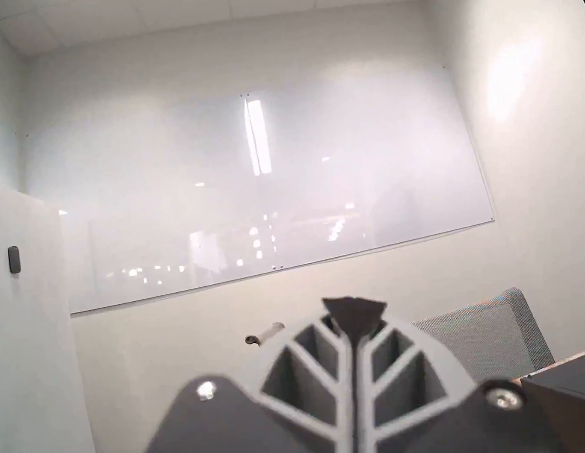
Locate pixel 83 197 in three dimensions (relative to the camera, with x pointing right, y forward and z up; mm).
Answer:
(-1315, 2656, 175)

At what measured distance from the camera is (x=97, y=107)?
277.5 centimetres

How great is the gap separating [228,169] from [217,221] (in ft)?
1.117

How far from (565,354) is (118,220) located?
278.3 centimetres

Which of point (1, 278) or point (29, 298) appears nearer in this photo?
point (1, 278)

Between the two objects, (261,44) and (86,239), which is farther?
(261,44)

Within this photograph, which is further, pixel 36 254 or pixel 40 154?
pixel 40 154

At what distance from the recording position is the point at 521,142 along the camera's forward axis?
2.154 meters

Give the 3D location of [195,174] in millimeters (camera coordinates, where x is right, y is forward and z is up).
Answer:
(-619, 2686, 328)

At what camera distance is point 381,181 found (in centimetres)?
267.6

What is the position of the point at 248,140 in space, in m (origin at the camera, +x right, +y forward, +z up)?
(-0.295, 2.730, 0.559)

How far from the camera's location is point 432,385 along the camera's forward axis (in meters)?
0.085

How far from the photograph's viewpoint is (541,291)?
2.290 metres

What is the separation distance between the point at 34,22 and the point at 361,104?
2210 millimetres

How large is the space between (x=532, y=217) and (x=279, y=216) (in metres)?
1.528

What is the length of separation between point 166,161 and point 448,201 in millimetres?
1857

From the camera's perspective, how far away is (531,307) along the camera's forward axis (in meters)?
2.421

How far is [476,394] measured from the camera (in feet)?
0.236

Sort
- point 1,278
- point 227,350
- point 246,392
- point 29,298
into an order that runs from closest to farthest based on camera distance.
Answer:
point 246,392
point 1,278
point 29,298
point 227,350

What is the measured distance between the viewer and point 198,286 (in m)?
2.552

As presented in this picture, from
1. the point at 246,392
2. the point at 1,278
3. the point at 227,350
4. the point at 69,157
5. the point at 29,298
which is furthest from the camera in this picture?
the point at 69,157

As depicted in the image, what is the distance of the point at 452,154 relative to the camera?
8.898ft

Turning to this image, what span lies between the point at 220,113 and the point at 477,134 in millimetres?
1740
